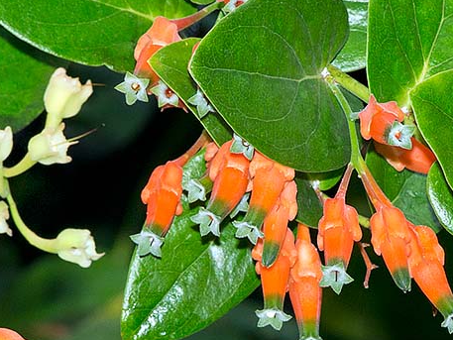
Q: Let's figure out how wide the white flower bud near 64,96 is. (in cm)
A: I'd put it at 0.8 centimeters.
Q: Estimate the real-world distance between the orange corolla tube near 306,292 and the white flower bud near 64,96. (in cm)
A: About 6.2 centimeters apart.
